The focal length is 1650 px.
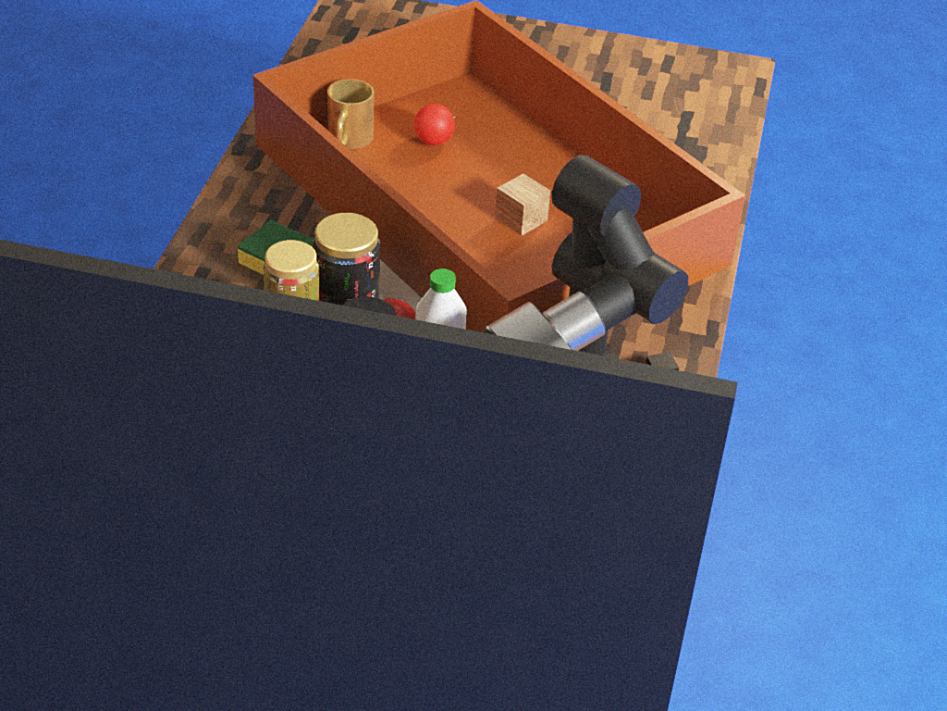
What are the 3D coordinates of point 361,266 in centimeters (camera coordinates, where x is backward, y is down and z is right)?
(-208.2, -11.3, -14.2)

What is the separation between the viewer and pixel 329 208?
2.318 meters

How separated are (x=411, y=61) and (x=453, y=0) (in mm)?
1554

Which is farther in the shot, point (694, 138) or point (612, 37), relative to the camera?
point (612, 37)

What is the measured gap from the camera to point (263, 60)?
12.361 ft

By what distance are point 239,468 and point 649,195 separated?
1038mm

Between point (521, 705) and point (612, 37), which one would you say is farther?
point (612, 37)

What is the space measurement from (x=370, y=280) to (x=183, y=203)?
52.87 inches

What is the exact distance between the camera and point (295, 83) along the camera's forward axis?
239.8 centimetres

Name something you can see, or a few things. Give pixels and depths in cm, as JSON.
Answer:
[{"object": "mug", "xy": [350, 112], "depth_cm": 239.4}, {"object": "block", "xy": [522, 204], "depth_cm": 226.9}]

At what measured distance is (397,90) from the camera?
99.72 inches

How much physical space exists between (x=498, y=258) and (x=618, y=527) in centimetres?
89.5

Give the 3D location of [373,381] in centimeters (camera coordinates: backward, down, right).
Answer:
(-137.1, 2.2, -8.3)

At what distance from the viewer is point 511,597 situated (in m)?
1.509

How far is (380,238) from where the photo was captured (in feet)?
7.302

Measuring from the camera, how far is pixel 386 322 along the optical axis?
133.8cm

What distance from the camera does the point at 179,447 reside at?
1.480 meters

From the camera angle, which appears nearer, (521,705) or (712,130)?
(521,705)
